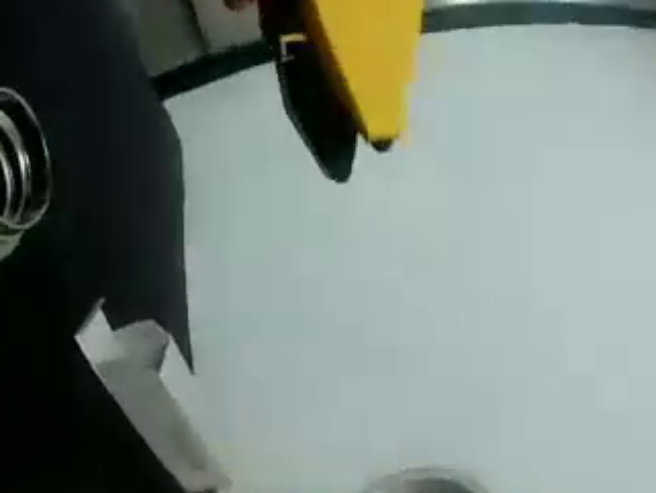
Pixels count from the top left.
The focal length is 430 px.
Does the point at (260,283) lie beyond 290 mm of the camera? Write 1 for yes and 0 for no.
1

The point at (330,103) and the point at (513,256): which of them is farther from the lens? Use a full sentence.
Of the point at (330,103) and the point at (513,256), the more remote from the camera is the point at (513,256).

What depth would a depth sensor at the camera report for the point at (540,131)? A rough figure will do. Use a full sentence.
In camera coordinates, the point at (540,131) has a depth of 768 mm.

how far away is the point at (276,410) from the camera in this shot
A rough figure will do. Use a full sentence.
Along the camera's viewing axis, the point at (276,410) is 590 mm out.

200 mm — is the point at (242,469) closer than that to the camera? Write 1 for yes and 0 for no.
0

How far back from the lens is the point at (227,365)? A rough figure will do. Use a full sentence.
The camera depth at the point at (227,365) is 637 mm.

